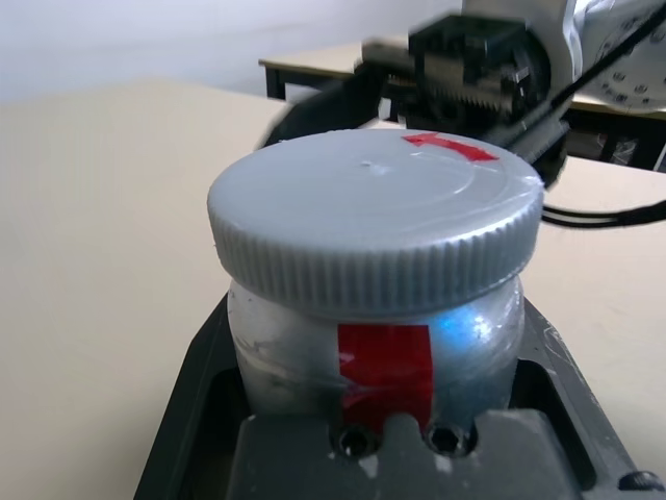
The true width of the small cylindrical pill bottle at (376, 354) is 6 centimeters.
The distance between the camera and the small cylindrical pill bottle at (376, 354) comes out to 6 centimeters.
